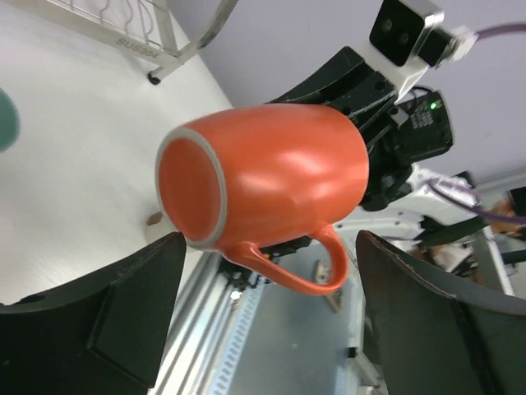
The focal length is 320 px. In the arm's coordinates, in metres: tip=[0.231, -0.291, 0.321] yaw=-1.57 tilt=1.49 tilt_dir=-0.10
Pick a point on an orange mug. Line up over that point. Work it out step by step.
Orange mug: at (251, 178)
Going straight down, the gripper lands at: (265, 240)
Offset right in the image: about -0.025 m
Offset up in the image: about 0.015 m
Image right, in the arm's axes = (cos(yaw), sin(yaw)) = (cos(-1.57), sin(-1.57)) = (0.001, -1.000)
Image up, in the arm's axes = (-sin(yaw), cos(yaw)) = (1.000, 0.001)
Move = offset right * image right + offset up * image up = -0.025 * (0.001, -1.000) + 0.015 * (1.000, 0.001) = (0.015, 0.025) m
New position = tip + move = (0.231, -0.291) + (0.015, 0.025) = (0.246, -0.266) m
Length of the move = sqrt(0.015^2 + 0.025^2) = 0.029 m
Already lined up (within 0.02 m)? 0.029 >= 0.02, so no
